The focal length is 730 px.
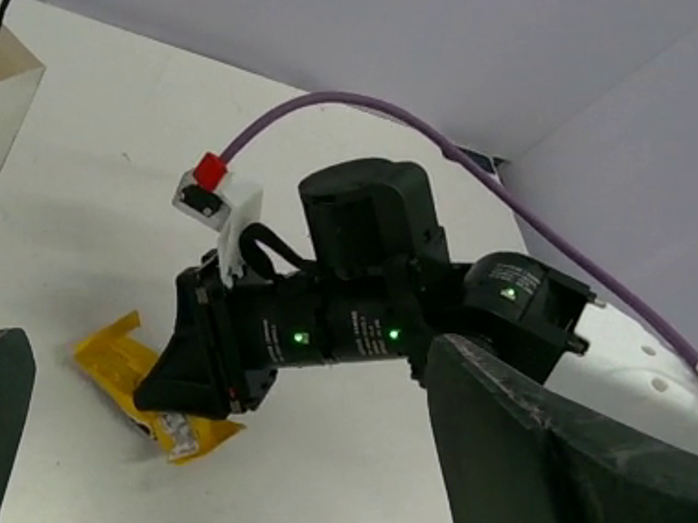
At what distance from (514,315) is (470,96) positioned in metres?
0.652

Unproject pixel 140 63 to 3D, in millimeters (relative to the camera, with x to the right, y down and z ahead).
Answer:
(-213, -203, 721)

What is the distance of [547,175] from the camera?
1088 millimetres

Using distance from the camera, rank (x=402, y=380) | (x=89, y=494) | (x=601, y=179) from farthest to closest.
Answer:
(x=601, y=179), (x=402, y=380), (x=89, y=494)

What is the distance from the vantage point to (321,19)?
0.802m

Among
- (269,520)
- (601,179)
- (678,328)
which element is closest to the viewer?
(269,520)

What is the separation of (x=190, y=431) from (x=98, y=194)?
0.774 feet

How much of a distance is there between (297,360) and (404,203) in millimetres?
125

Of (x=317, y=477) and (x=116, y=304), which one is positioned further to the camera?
(x=317, y=477)

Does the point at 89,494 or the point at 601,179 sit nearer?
the point at 89,494

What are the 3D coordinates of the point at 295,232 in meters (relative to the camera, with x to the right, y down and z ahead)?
(-0.056, -0.029, 0.740)

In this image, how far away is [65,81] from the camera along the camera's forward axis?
644 millimetres

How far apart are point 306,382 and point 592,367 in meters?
0.323

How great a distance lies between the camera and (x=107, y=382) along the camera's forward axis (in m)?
0.501

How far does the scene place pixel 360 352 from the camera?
435mm

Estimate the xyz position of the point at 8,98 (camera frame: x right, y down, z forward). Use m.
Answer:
(-0.164, -0.079, 0.331)

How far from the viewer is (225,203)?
16.90 inches

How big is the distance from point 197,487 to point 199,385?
0.110 meters

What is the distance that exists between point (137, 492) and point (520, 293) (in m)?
0.298

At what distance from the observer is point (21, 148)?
1.891 feet

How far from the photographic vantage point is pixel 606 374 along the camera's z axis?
0.373m

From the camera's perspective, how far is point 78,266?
1.822 ft

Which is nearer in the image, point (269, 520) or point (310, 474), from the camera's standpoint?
point (269, 520)
